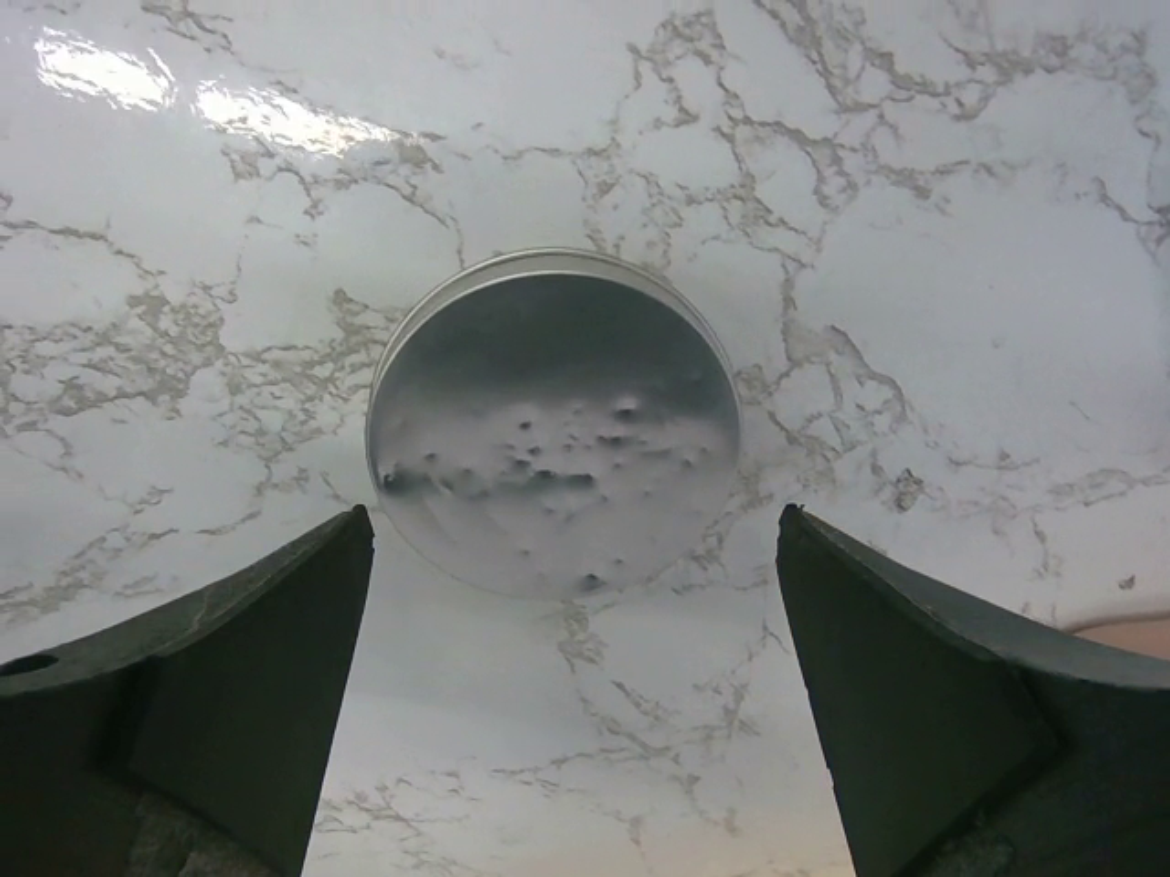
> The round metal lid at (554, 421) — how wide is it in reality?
Just about 8.2 cm.
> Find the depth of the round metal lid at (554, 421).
Maybe 15.7 cm.
